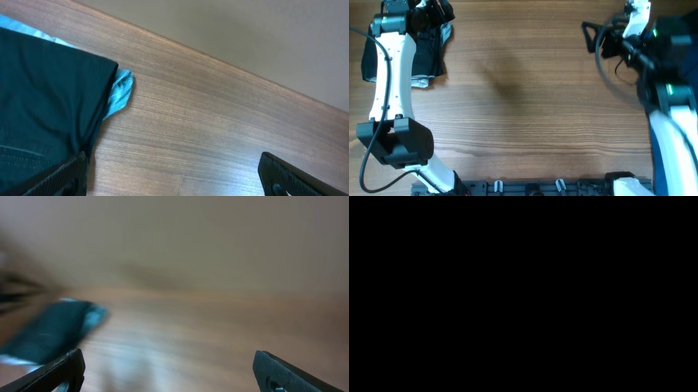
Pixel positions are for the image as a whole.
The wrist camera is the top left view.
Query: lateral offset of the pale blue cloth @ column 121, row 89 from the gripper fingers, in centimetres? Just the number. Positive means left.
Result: +9.5
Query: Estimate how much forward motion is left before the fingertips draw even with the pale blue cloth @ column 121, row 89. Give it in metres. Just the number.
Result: 0.219
